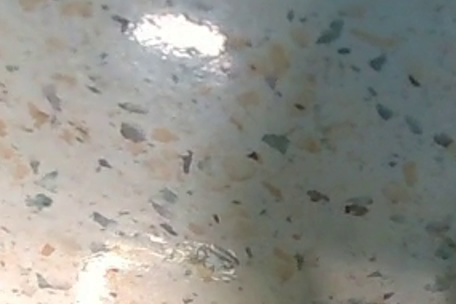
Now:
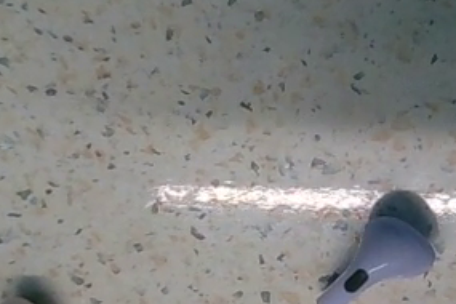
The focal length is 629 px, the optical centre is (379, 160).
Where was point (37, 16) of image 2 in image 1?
[398, 88]
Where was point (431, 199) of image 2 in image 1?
out of view
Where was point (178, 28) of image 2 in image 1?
out of view
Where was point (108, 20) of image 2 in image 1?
out of view
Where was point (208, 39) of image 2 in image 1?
out of view
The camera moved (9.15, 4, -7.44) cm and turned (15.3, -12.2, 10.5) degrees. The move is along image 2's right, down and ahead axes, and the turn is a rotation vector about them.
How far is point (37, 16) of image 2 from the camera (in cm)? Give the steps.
In image 1: (398, 88)
Lens distortion: small
Corrected for the turn = (398, 88) rotated by (-15.3, 12.2, -10.5) degrees = (537, 242)
Parallax in x = 537 - 37 = 500 px
Pixels from centre = 537 - 379 = 158 px
Depth = (focal length * move right - pixels from centre * move ahead) / parallax = (629 * 9.15 - 158 * (-7.44)) / 500 = (5755.35 - (-1175.52)) / 500 = 6930.87 / 500 = 13.9 cm
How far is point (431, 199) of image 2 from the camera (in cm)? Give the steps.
In image 1: out of view, so can't triangulate
Depth by eye ≈ 13.8 cm
